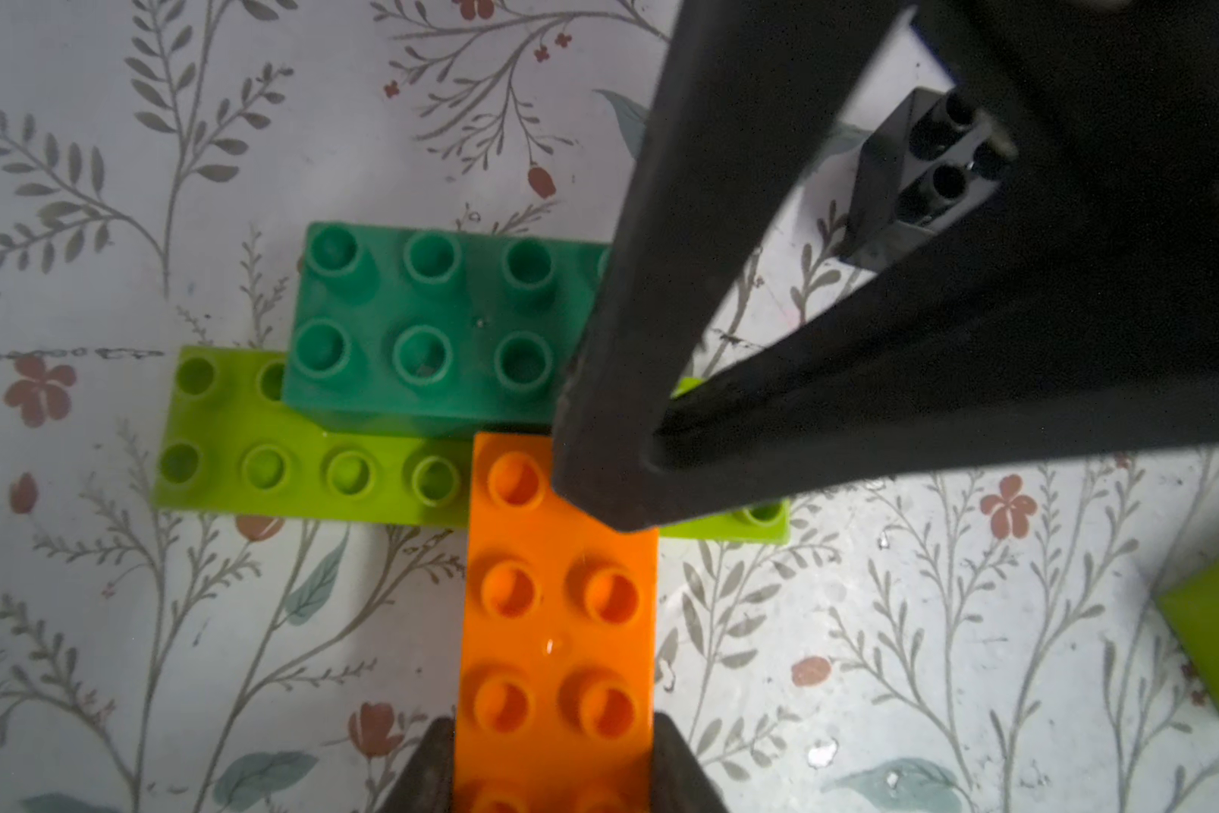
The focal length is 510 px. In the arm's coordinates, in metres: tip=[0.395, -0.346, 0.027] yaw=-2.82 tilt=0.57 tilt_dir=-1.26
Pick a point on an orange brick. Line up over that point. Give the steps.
Orange brick: pixel (557, 646)
Where the gripper would land: (558, 738)
Offset right in the picture ≈ 0.000 m
Offset up in the picture ≈ 0.018 m
Picture right, in the arm's axes = (cos(yaw), sin(yaw)) = (cos(-2.82), sin(-2.82)) = (-0.949, -0.316)
Picture up, in the arm's axes = (-sin(yaw), cos(yaw)) = (0.316, -0.949)
Move = offset right × picture right + offset up × picture up = 0.000 × (-0.949, -0.316) + 0.018 × (0.316, -0.949) = (0.006, -0.017) m
Goal = tip + move = (0.395, -0.346) + (0.006, -0.017) = (0.401, -0.363) m
Length of the move = √(0.006² + (-0.017)²) = 0.018 m
Lined up to begin with (within 0.02 m)? 0.018 < 0.02, so yes
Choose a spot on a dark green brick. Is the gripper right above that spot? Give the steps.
Dark green brick: pixel (432, 331)
Where the gripper would land: (558, 738)
Offset right in the picture ≈ -0.022 m
Offset up in the picture ≈ 0.068 m
Picture right, in the arm's axes = (cos(yaw), sin(yaw)) = (cos(-2.82), sin(-2.82)) = (-0.949, -0.316)
Picture up, in the arm's axes = (-sin(yaw), cos(yaw)) = (0.316, -0.949)
Move = offset right × picture right + offset up × picture up = -0.022 × (-0.949, -0.316) + 0.068 × (0.316, -0.949) = (0.042, -0.058) m
Goal = tip + move = (0.395, -0.346) + (0.042, -0.058) = (0.437, -0.404) m
Length of the move = √(0.042² + (-0.058)²) = 0.072 m
Lined up (within 0.02 m)? 0.072 ≥ 0.02, so no
